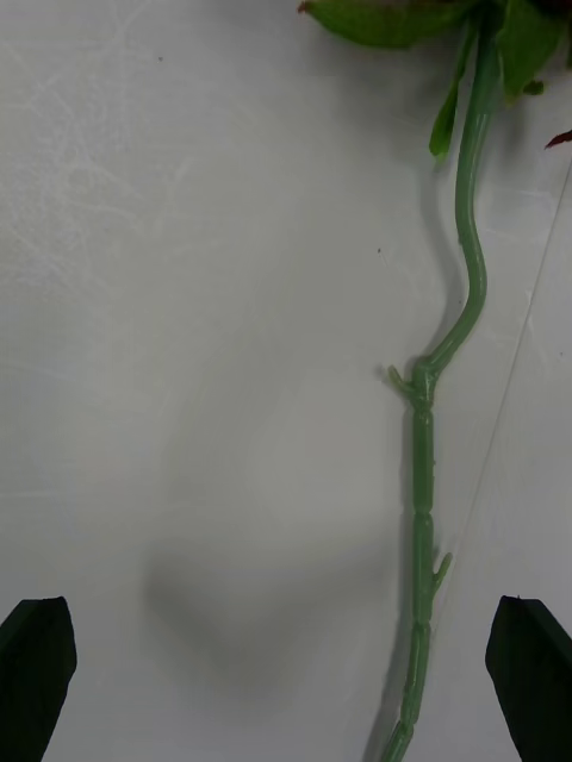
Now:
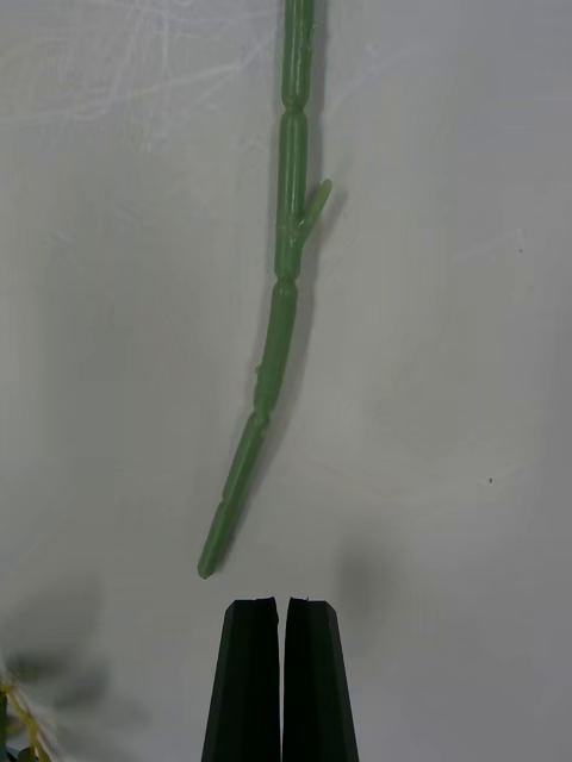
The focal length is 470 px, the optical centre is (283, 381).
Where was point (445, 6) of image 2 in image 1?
[206, 482]
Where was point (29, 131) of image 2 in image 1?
out of view
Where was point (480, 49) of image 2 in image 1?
[229, 508]
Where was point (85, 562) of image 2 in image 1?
out of view
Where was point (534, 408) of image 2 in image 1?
[275, 724]
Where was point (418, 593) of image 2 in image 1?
out of view
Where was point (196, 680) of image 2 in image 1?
out of view
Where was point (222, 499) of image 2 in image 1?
out of view
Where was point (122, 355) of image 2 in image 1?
out of view
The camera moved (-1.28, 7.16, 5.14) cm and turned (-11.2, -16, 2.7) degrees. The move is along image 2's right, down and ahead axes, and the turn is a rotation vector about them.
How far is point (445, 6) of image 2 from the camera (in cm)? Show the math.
In image 1: (206, 482)
Lens distortion: too large to triangulate
Depth ≈ 8.5 cm
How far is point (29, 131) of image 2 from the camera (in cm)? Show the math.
In image 1: out of view, so can't triangulate
Depth ≈ 11.1 cm
